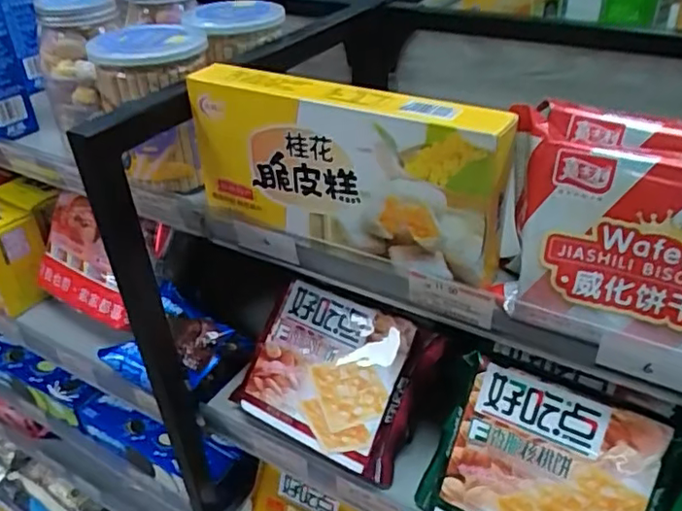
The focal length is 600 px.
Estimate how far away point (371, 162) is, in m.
0.370
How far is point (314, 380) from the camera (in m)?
0.473
